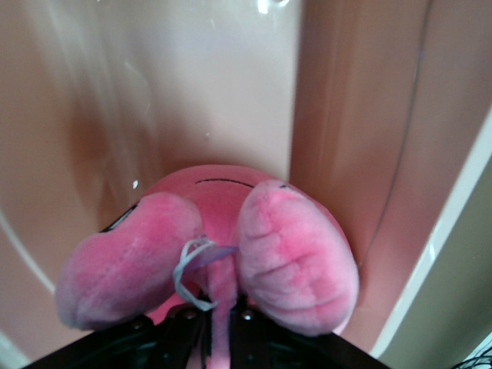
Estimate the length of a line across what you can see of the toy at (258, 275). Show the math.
Actual span ≈ 8.8 cm
Edges: (104, 230), (354, 304)
Span in pixels = √((354 - 104)² + (304 - 230)²) = 261 px
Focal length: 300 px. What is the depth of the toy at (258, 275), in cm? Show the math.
Depth = focal length × actual span / span in pixels = 300 × 8.8 / 261 = 10.1 cm
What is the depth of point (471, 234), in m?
0.40
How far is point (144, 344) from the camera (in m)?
0.10
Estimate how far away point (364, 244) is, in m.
0.22
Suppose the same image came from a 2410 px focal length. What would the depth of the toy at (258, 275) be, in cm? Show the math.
Depth = focal length × actual span / span in pixels = 2410 × 8.8 / 261 = 81.3 cm
